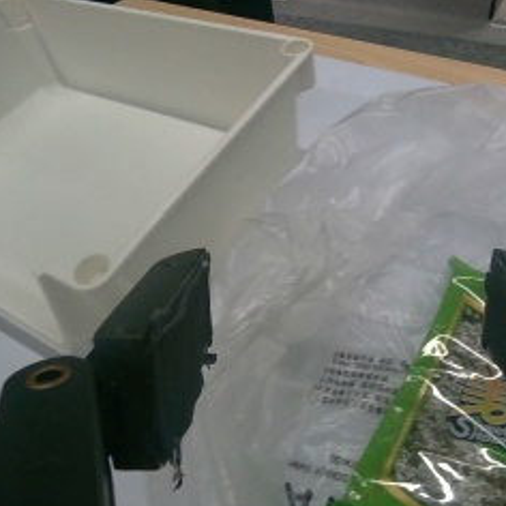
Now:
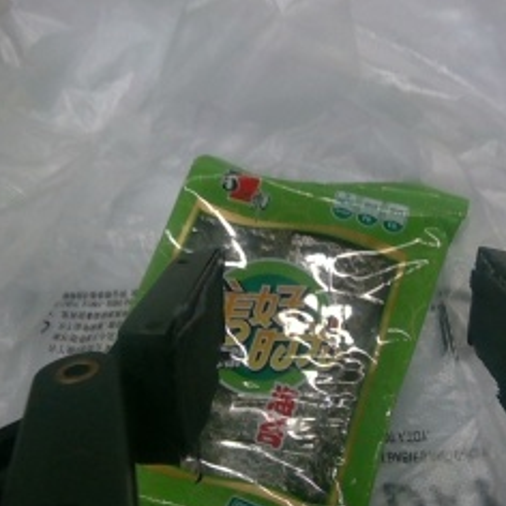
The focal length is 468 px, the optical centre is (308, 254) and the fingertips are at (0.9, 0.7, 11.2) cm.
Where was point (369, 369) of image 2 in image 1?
out of view
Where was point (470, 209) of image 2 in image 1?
out of view
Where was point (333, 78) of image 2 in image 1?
out of view
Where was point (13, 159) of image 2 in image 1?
[316, 231]
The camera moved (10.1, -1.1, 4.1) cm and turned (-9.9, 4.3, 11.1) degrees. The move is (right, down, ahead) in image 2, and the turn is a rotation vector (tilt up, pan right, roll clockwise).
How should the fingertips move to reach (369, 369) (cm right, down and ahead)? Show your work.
Match in image 1: out of view, so can't triangulate
Depth ≈ 15.8 cm
Right of the camera = (x − centre x) × depth / focal length = (369 − 308) × 15.8 / 468 = 2.1 cm
Down from the camera = (y − centre y) × depth / focal length = (369 − 254) × 15.8 / 468 = 3.9 cm
Offset = (right, down, depth) − fingertips = (2.1, 3.9, 15.8) − (0.9, 0.7, 11.2) = (1.2, 3.2, 4.6) cm
Is that point where the fingertips would close? no
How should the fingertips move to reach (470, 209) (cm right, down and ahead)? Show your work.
Match in image 1: out of view, so can't triangulate
Depth ≈ 18.5 cm
Right of the camera = (x − centre x) × depth / focal length = (470 − 308) × 18.5 / 468 = 6.4 cm
Down from the camera = (y − centre y) × depth / focal length = (209 − 254) × 18.5 / 468 = -1.8 cm
Offset = (right, down, depth) − fingertips = (6.4, -1.8, 18.5) − (0.9, 0.7, 11.2) = (5.5, -2.5, 7.3) cm
Is that point where the fingertips would close? no
